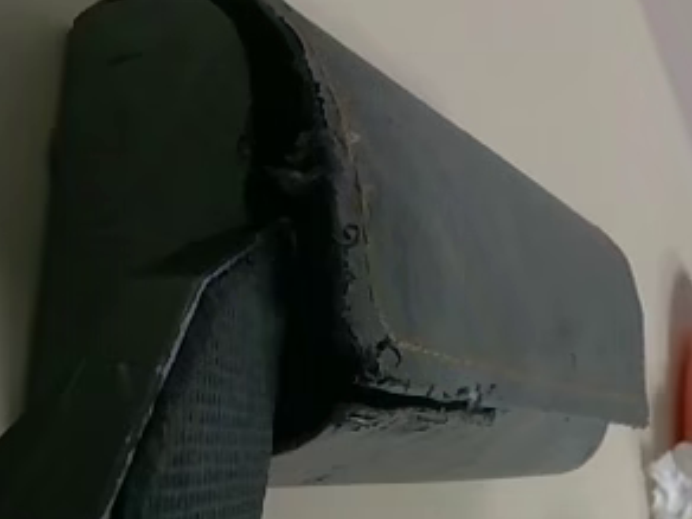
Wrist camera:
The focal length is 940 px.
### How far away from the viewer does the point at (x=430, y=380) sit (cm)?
10.5

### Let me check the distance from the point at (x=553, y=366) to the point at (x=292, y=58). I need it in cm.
7.2

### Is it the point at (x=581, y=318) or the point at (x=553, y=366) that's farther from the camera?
point at (x=581, y=318)

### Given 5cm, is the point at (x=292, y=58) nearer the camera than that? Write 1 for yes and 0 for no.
0

